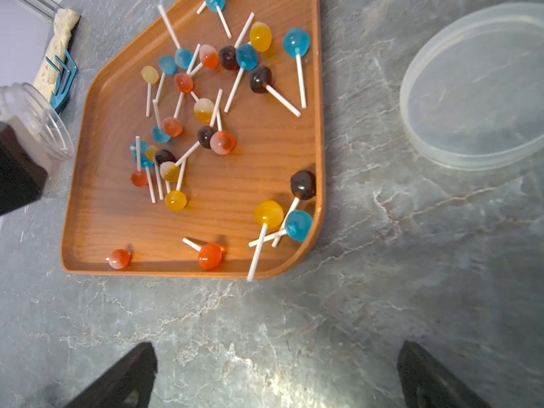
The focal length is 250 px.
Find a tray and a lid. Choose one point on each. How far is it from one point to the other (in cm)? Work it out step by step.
Tray: at (108, 222), depth ≈ 25.0 cm
Lid: at (498, 87), depth ≈ 9.8 cm
Gap across the image ≈ 25.8 cm
Depth gap = 25.0 - 9.8 = 15.2 cm
Straight-line distance = √(gap across the image² + depth gap²) = √(25.8² + 15.2²) = 29.9 cm
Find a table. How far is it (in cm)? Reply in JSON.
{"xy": [342, 308], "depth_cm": 11.6}
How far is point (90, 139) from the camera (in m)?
0.31
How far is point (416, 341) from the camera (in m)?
0.10
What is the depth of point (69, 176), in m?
0.34
